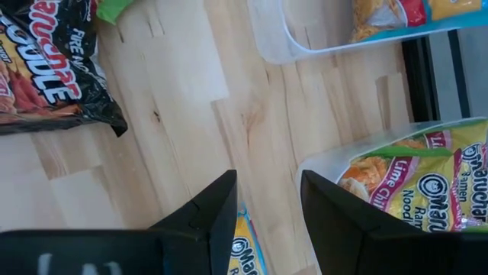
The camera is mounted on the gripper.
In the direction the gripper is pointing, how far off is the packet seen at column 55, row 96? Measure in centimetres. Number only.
7.4
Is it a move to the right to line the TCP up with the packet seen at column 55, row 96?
No
